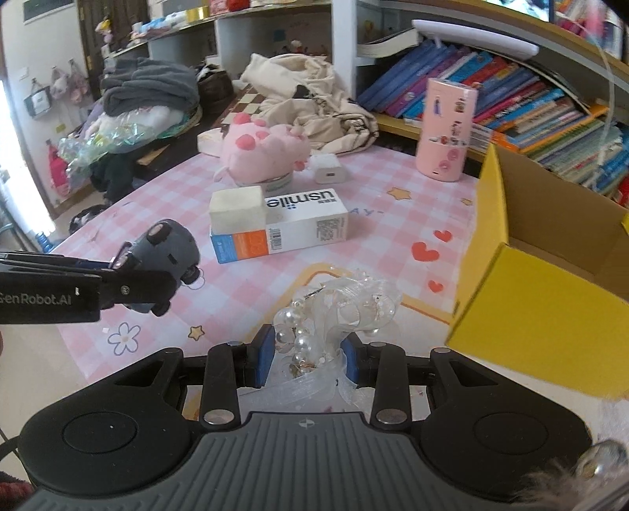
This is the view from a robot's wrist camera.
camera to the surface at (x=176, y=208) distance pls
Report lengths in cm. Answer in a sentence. From the lens, the surface at (x=176, y=208) is about 40.5 centimetres away.
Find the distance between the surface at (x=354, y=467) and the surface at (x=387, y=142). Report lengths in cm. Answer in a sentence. Going straight from the surface at (x=354, y=467) to the surface at (x=387, y=142) covers 61.4 centimetres.
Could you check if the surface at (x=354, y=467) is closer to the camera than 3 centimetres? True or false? false
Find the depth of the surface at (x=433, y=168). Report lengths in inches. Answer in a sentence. The camera is separated from the surface at (x=433, y=168) by 17.2 inches.
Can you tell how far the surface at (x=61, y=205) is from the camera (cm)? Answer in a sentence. From where the picture was taken, the surface at (x=61, y=205) is about 184.0 centimetres away.
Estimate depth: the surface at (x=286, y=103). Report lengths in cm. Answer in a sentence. Seen from the camera, the surface at (x=286, y=103) lies at a depth of 46.9 centimetres.
